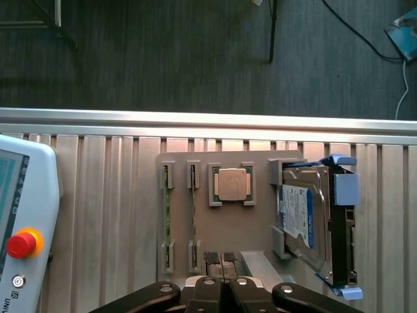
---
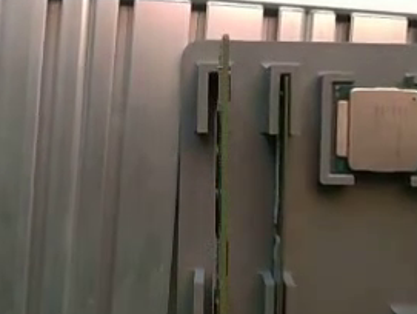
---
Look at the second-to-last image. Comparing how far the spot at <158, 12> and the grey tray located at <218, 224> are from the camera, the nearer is the grey tray located at <218, 224>.
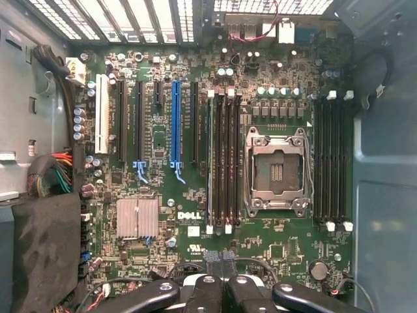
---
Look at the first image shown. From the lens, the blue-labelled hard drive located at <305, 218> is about 26.3 centimetres away.
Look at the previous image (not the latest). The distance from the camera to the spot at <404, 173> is 32.8 centimetres.
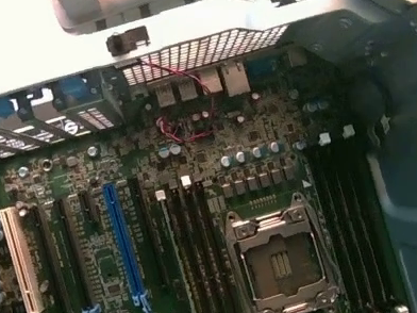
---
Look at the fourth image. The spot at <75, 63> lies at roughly 18.9 centimetres from the camera.
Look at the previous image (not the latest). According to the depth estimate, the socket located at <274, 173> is 29.5 centimetres from the camera.
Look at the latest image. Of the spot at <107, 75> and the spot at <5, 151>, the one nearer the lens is the spot at <107, 75>.
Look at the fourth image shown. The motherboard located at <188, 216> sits 33.7 centimetres from the camera.
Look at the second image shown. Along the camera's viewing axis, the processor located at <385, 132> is 31.3 centimetres out.
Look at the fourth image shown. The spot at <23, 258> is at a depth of 31.2 centimetres.
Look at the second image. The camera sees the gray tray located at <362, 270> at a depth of 33.2 centimetres.
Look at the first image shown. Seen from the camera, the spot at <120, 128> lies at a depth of 37.4 centimetres.
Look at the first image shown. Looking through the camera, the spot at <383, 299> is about 37.1 centimetres away.
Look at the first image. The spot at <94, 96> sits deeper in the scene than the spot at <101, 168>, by 83.7 centimetres.
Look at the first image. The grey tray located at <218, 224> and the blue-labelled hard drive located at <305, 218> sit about 13.2 centimetres from each other.
